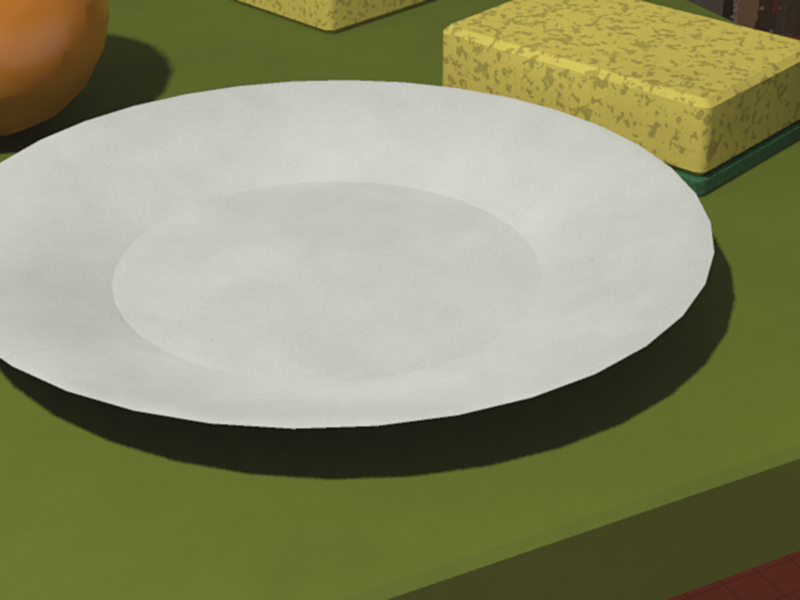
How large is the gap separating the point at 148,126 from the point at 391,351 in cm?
12.9

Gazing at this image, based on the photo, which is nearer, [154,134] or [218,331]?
[218,331]

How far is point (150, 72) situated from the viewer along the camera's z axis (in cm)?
54.8

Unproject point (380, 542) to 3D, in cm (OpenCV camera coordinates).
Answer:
(-0.4, 4.8, 31.9)

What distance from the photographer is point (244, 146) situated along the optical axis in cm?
46.6

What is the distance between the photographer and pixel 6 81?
0.463 metres

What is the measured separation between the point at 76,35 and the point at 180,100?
0.117 feet

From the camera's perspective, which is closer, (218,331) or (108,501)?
(108,501)

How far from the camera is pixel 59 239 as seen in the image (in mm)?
414

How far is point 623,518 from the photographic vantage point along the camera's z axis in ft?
1.080

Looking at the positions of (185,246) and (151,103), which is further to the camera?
(151,103)

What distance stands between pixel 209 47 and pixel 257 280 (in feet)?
0.610

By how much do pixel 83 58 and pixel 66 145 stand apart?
4.2cm

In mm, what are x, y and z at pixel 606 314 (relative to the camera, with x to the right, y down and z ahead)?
(48, 3, 373)

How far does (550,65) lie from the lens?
1.564 feet

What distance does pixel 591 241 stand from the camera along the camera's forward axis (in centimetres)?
41.4

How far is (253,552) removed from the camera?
1.038 feet
